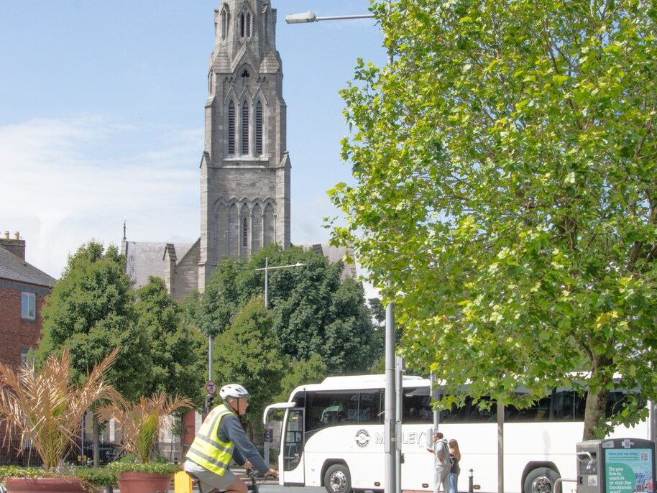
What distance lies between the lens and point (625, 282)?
56.3ft

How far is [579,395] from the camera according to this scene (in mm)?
25560

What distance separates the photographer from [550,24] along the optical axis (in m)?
19.9

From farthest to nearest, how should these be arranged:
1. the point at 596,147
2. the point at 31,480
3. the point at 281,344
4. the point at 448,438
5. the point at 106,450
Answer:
the point at 281,344 > the point at 106,450 > the point at 448,438 > the point at 596,147 > the point at 31,480

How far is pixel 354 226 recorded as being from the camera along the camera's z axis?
20.8 meters

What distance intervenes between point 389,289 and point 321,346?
57.4m

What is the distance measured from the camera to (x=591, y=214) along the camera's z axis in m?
18.4

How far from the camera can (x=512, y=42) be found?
19596 mm

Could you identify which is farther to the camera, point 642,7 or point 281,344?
point 281,344

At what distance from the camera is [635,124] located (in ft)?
60.7

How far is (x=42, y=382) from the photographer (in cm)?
1272

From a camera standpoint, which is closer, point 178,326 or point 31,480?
point 31,480

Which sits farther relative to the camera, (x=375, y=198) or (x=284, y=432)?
(x=284, y=432)

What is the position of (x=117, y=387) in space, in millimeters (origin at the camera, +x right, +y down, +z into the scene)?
(-8625, 5783, 48713)

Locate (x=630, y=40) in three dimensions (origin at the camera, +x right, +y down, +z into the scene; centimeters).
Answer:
(467, -319, 1807)

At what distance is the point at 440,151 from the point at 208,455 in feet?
29.9

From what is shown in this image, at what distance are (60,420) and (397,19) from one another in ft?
36.5

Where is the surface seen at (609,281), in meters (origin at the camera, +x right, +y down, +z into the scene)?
(4.27, 0.53, 17.75)

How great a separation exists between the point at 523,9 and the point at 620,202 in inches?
142

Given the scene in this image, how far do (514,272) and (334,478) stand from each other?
1632cm

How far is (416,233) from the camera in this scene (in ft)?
65.8

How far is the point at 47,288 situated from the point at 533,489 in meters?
36.7

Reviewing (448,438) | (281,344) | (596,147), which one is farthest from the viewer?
(281,344)
